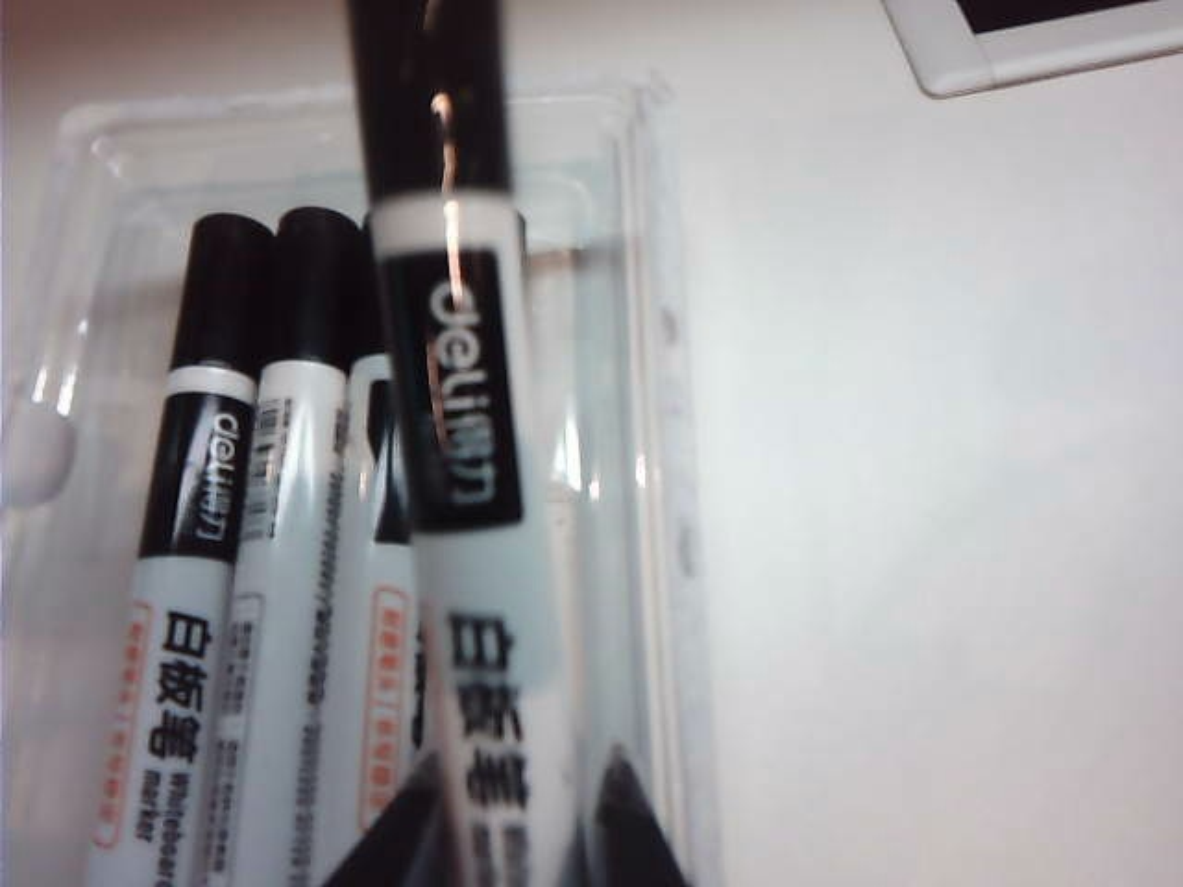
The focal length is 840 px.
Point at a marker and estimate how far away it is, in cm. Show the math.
Pixel: (145, 839)
Edge pixels: (140, 547), (234, 561)
Span in the image = √((234 − 140)² + (561 − 547)²) = 95 px
Real span ≈ 1.4 cm
Depth = focal length × real span / span in the image = 840 × 1.4 / 95 = 12.4 cm
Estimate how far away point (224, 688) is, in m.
0.123
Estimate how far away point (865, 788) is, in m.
0.129
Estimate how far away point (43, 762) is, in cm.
13.6
